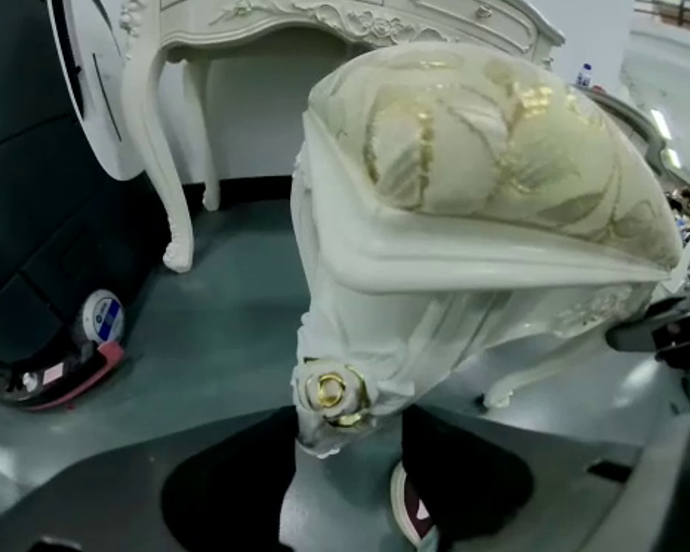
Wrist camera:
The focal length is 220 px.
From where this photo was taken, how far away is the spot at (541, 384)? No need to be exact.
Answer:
41 cm or so.
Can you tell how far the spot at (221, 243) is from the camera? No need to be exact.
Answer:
58 cm from the camera.
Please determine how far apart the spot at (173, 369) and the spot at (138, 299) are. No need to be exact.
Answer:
They're about 22 cm apart.
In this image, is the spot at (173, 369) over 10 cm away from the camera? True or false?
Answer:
true
